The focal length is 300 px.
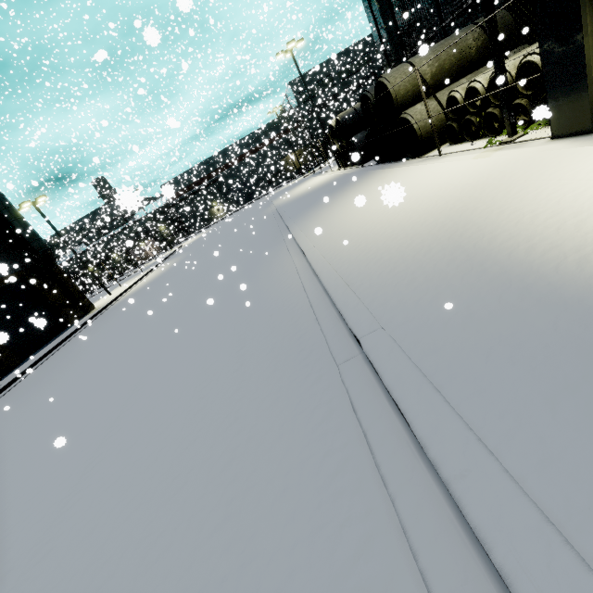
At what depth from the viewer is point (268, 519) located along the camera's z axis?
8.66ft

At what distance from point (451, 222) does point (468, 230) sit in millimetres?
632

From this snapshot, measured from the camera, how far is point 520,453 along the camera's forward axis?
1908mm

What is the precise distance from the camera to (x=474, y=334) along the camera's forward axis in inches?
115

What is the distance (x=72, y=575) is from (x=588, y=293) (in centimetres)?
585

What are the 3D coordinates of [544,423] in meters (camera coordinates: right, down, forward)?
(1.66, 0.85, 1.98)

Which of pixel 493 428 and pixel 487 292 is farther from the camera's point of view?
pixel 487 292

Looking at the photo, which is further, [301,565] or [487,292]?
[487,292]

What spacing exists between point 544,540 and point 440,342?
68.6 inches

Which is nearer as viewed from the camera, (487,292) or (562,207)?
(487,292)

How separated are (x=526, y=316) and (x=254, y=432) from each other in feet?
10.5

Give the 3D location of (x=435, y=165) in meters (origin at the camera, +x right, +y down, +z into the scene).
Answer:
(4.58, -4.34, 9.81)

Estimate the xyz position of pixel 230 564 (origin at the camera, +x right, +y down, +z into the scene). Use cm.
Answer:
(-55, 223, 246)

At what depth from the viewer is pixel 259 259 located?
1173 centimetres

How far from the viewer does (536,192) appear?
482cm

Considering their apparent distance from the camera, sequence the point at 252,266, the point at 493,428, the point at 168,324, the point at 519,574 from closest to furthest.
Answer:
the point at 519,574, the point at 493,428, the point at 168,324, the point at 252,266

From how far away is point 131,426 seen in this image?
5.28 metres

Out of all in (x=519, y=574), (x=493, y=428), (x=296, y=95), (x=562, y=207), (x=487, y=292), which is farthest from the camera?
(x=296, y=95)

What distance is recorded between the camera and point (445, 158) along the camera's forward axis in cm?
1060

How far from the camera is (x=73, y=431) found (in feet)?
20.8

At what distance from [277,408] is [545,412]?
2718 millimetres

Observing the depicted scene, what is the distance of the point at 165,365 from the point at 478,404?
21.4 ft

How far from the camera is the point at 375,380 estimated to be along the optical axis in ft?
10.8
